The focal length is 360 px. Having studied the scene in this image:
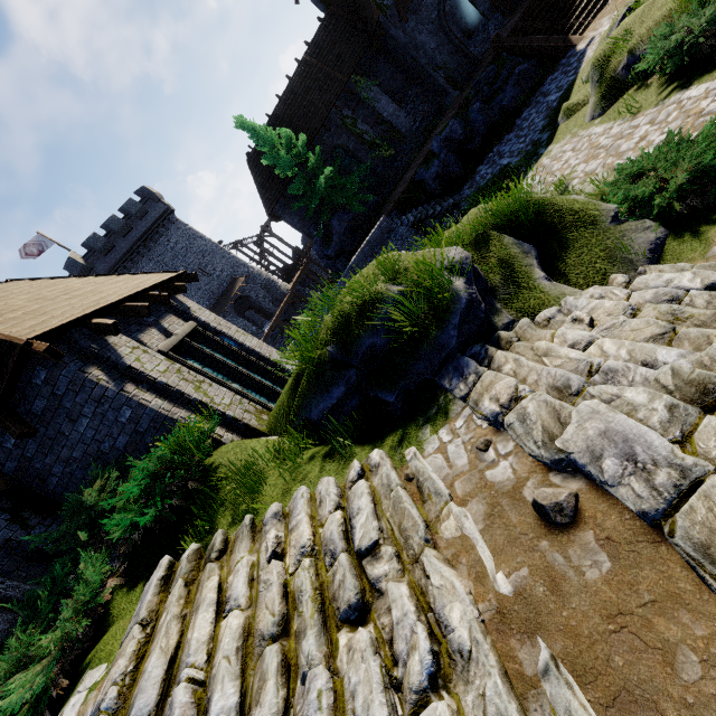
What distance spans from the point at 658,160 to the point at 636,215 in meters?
0.80

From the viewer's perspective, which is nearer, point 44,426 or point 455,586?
point 455,586

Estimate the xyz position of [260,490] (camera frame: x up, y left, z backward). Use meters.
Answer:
(-1.83, 1.35, -4.94)

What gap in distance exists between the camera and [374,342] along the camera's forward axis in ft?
17.6

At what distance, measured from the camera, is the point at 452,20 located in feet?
86.2

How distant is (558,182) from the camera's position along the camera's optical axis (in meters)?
9.41

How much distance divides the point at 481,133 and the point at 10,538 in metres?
21.8

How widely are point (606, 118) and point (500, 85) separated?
32.3 ft

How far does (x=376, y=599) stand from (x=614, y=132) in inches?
449

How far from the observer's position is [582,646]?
6.52 feet

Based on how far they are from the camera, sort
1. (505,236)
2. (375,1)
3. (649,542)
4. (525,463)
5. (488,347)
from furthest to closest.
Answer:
(375,1) → (505,236) → (488,347) → (525,463) → (649,542)

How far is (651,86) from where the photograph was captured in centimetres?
854

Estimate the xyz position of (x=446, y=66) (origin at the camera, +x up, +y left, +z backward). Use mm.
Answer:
(16408, -5008, -20156)

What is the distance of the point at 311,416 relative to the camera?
6125mm

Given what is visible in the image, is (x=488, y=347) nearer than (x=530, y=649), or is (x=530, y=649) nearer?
(x=530, y=649)

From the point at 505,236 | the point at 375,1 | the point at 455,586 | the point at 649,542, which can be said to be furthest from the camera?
the point at 375,1

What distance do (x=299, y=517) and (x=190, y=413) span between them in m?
4.21

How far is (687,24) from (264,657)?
12645 mm

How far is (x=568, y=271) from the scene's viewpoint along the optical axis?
5648 millimetres

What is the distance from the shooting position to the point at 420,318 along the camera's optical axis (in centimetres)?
516

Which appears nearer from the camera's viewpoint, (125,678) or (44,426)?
(125,678)

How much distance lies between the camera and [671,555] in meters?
2.00

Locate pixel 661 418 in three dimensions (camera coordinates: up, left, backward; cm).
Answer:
(-43, -214, -252)
